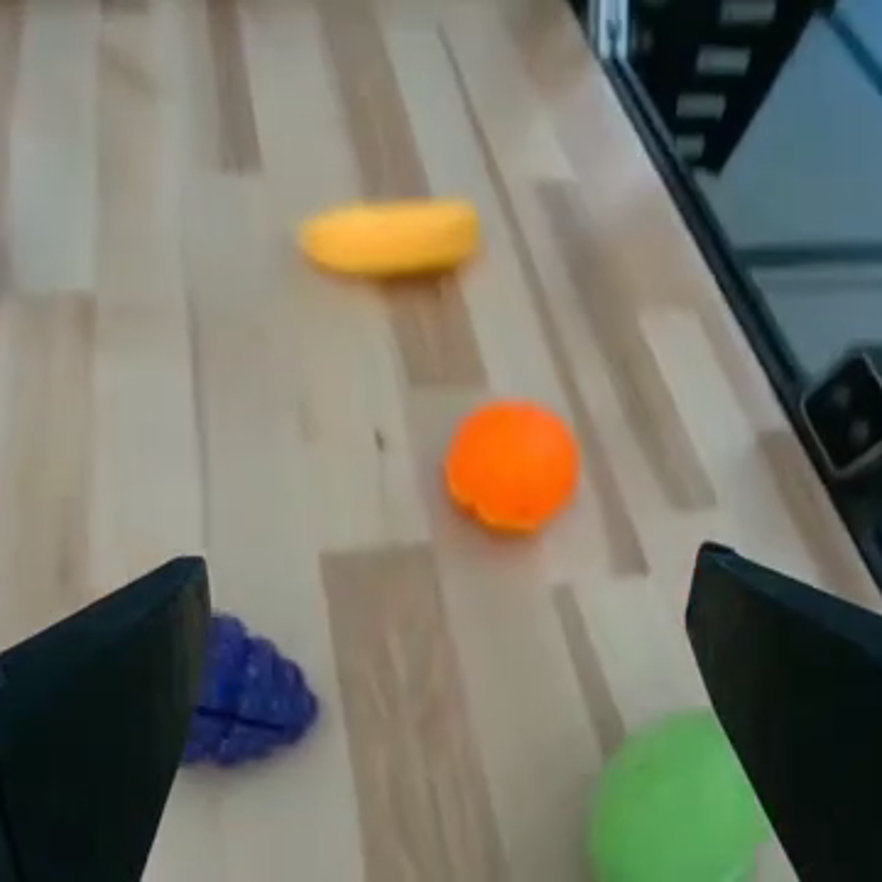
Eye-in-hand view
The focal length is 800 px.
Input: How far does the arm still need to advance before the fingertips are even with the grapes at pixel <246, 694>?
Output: Along where the gripper points, the separation between its tips and the grapes at pixel <246, 694> is 10.9 cm.
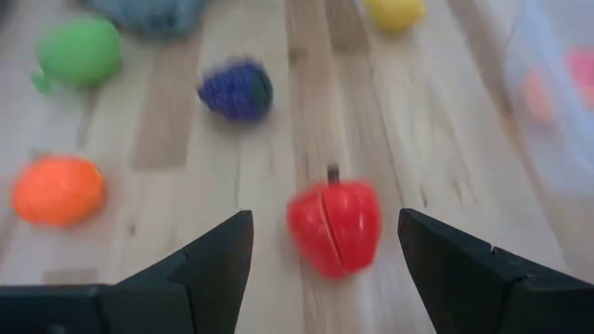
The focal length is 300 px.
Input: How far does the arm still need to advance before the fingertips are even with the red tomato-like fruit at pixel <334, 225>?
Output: Along where the gripper points, the separation between its tips and the red tomato-like fruit at pixel <334, 225> is 4.8 cm.
